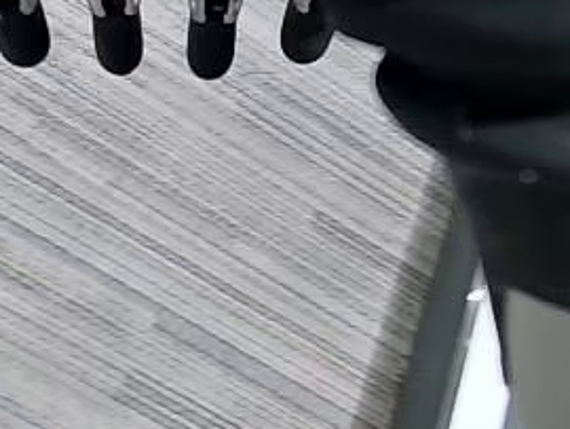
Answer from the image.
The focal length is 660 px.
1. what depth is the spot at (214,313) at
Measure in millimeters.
675
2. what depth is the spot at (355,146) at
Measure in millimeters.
794
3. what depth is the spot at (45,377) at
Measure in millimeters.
589
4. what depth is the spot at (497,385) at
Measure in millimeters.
635
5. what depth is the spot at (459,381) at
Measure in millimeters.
621
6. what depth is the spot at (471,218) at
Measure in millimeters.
66
